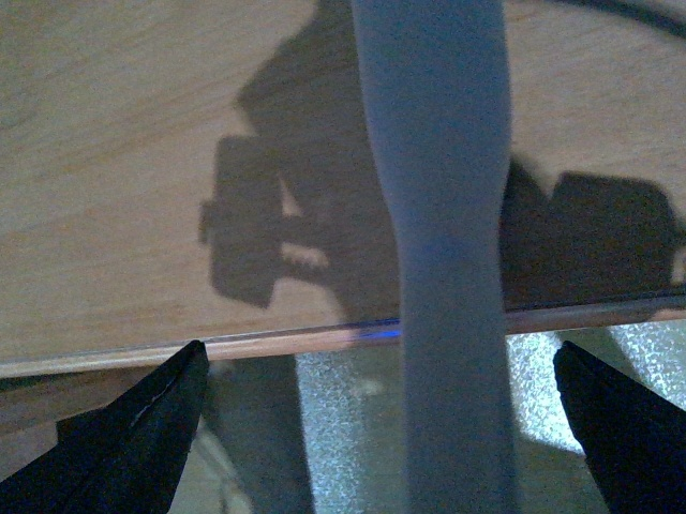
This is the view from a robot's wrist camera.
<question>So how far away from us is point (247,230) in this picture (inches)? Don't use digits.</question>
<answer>Seven inches</answer>
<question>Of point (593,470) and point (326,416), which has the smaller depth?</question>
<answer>Point (593,470)</answer>
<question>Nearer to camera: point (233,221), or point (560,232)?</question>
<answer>Point (560,232)</answer>
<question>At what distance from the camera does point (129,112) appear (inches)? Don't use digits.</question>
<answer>Eight inches</answer>
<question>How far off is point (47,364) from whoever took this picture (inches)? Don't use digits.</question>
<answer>Nine inches</answer>
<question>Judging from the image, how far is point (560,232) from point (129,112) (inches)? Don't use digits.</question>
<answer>Eight inches</answer>
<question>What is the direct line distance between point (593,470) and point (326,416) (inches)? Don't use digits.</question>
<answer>Twenty-eight inches</answer>
